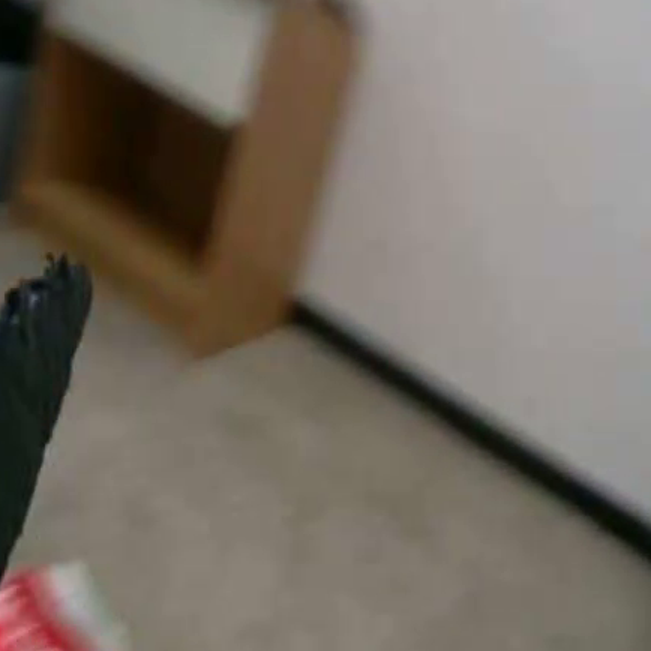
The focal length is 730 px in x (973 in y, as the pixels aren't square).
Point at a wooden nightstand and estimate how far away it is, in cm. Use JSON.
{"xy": [191, 80], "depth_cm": 105.7}
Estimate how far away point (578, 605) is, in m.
1.009
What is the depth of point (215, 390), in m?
1.081
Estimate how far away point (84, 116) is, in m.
1.303
